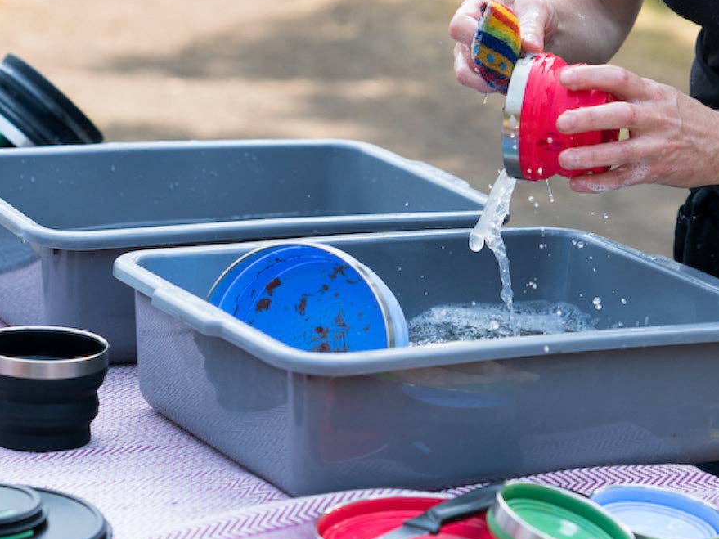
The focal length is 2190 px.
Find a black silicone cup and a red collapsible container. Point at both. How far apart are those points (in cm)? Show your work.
Black silicone cup: at (39, 410), depth ≈ 163.4 cm
Red collapsible container: at (541, 119), depth ≈ 158.2 cm
Difference across the image ≈ 42.7 cm
Depth difference = 163.4 - 158.2 = 5.2 cm
Straight-line distance = √(difference across the image² + depth difference²) = √(42.7² + 5.2²) = 43.0 cm
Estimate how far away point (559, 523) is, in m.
1.480
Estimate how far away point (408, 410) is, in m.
1.541
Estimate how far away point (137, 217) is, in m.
2.191
